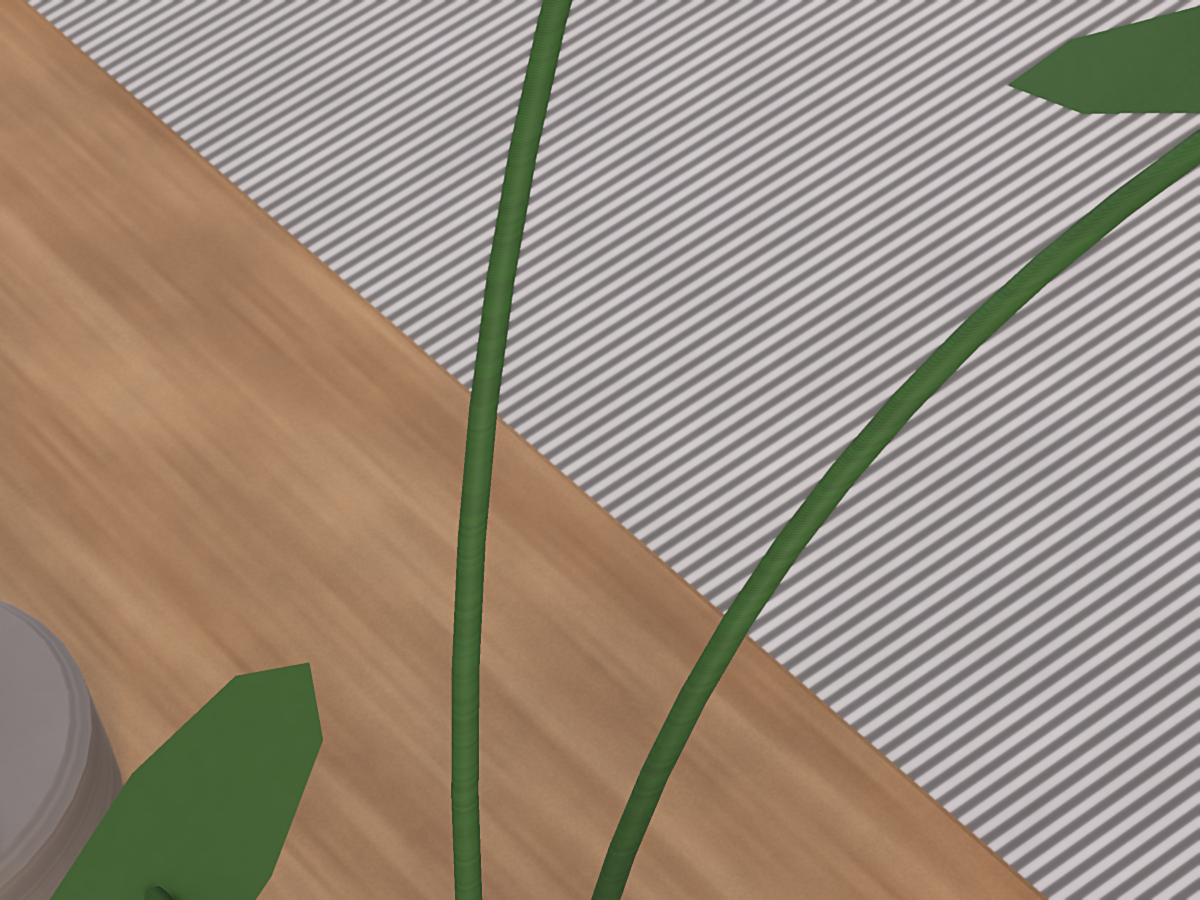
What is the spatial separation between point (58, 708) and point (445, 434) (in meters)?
0.140

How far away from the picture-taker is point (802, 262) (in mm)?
2265

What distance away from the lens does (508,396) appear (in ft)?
7.328

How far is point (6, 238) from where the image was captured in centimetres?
111.8

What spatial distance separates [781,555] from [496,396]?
0.045 m

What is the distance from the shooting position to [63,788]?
36.25 inches

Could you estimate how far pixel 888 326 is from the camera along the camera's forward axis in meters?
2.215

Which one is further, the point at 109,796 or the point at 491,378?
the point at 109,796

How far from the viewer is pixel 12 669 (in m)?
0.948

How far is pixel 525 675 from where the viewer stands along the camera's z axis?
3.164 feet

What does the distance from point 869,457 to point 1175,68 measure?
7.0 cm

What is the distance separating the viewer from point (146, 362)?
1.070 meters

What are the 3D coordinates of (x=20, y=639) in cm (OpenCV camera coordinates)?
(-13.4, 4.4, 95.5)

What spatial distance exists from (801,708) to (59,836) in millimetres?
170

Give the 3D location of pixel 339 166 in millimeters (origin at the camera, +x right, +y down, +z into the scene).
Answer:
(-152, -165, 2403)

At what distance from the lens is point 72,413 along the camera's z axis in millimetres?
1062

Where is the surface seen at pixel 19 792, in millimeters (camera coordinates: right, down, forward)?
(-129, 76, 920)

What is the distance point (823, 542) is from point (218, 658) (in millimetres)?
1140

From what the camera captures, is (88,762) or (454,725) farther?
(88,762)

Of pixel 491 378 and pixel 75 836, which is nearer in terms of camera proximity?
pixel 491 378

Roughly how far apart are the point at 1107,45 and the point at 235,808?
0.198 m
